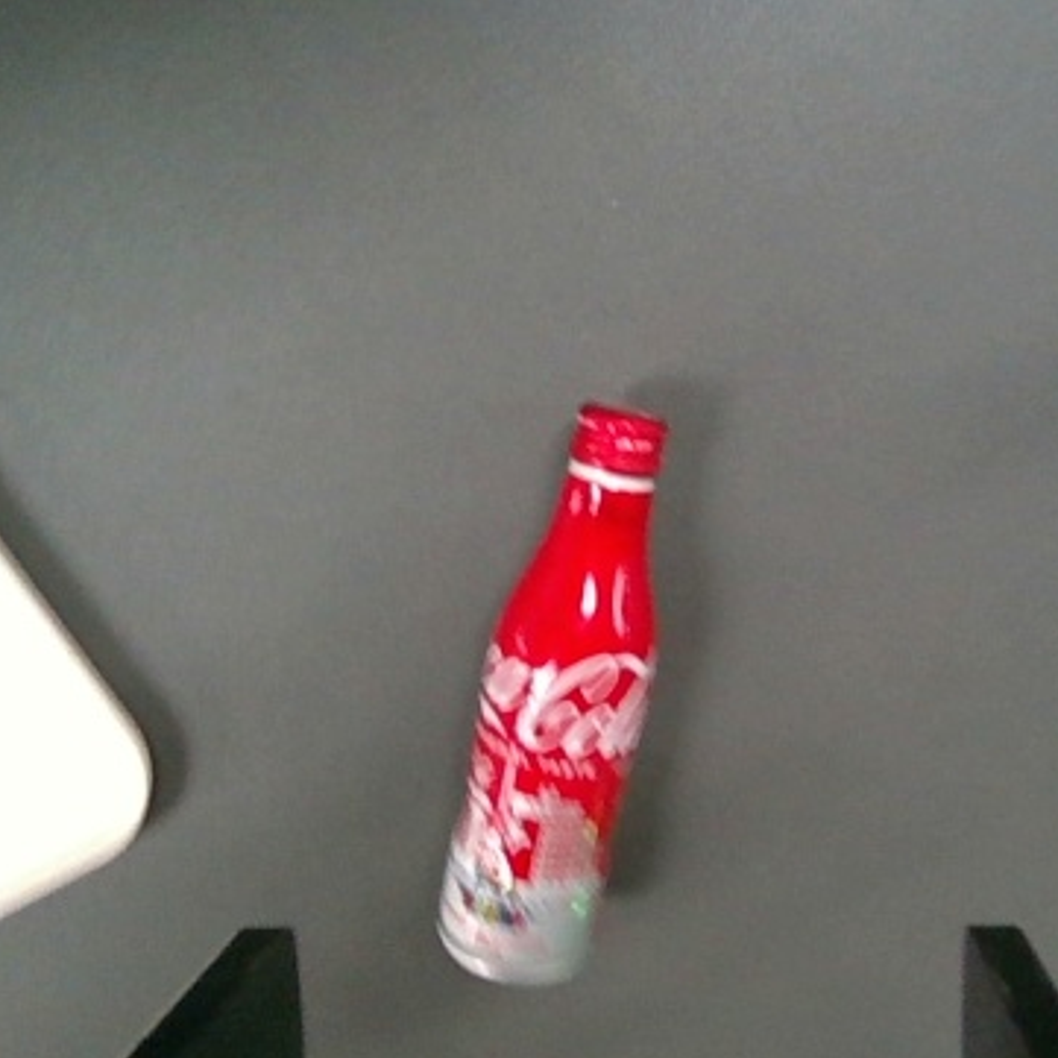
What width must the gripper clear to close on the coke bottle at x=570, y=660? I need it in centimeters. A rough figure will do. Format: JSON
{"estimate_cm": 5}
